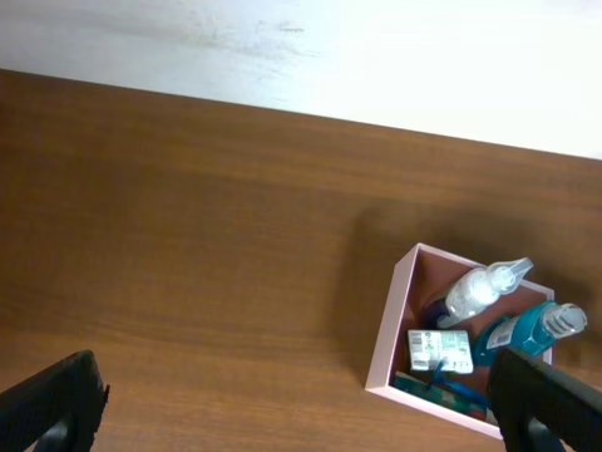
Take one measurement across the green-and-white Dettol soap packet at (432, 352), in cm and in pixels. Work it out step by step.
Real span ≈ 8.2 cm
Endpoints: (410, 352), (469, 352)
Span in pixels = 469 - 410 = 59 px
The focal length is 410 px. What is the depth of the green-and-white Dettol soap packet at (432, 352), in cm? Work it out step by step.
Distance = focal length · real span / span in pixels = 410 · 8.2 / 59 = 57.0 cm
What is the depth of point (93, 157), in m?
0.65
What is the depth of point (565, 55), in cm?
57.5
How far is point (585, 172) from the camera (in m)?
0.75
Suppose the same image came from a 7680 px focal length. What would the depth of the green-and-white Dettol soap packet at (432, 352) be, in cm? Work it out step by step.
Distance = focal length · real span / span in pixels = 7680 · 8.2 / 59 = 1067.4 cm
